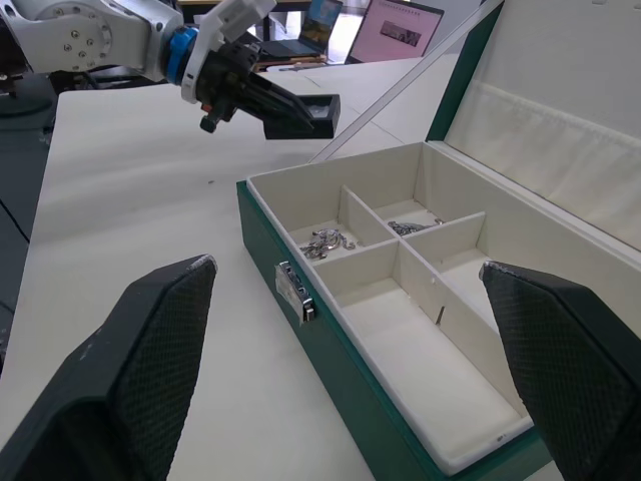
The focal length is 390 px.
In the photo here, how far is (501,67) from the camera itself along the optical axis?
300 mm

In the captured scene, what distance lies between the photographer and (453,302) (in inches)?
9.18

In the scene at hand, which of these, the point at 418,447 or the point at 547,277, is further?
the point at 418,447

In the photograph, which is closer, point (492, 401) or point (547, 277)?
point (547, 277)

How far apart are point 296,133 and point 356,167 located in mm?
97

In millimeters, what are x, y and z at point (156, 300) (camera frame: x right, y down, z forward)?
(-29, 10, 69)

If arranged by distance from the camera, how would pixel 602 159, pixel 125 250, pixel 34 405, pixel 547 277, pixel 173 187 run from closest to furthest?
pixel 34 405
pixel 547 277
pixel 602 159
pixel 125 250
pixel 173 187

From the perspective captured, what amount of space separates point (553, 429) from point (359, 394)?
108 millimetres

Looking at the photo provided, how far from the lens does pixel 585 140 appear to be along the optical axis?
25.6 centimetres

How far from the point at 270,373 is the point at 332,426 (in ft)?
0.153

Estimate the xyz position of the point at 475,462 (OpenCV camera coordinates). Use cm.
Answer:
(5.4, 7.6, 13.3)

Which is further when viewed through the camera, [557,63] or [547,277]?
[557,63]

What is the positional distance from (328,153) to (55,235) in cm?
23.7

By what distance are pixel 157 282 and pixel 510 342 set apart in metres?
0.079

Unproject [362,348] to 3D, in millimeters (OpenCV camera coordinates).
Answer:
(19, 46, 167)

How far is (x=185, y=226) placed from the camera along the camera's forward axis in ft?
1.100

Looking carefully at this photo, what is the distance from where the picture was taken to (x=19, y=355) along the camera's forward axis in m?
0.233

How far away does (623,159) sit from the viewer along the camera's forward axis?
0.784 feet

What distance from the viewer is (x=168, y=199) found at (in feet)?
1.207

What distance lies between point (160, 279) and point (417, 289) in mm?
209

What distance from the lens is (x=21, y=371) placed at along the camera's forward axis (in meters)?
0.225

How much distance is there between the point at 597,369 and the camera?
0.205ft

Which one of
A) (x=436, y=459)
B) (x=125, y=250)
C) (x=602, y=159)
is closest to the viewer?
(x=436, y=459)
